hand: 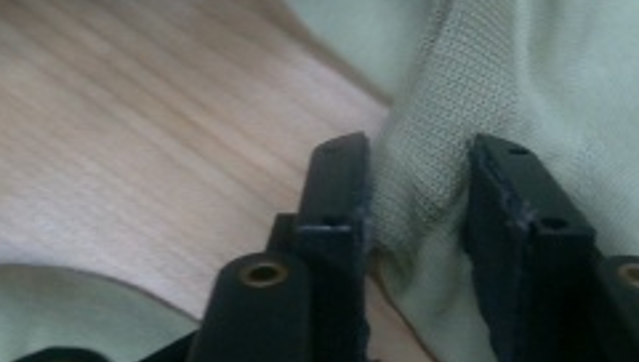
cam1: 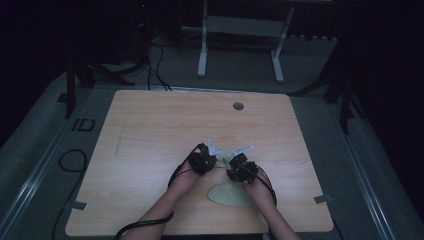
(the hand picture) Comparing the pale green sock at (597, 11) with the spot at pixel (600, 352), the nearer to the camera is the spot at pixel (600, 352).
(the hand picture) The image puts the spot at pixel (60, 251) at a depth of 11.6 centimeters.
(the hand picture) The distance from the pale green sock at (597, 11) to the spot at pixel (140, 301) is 9.5 centimeters.
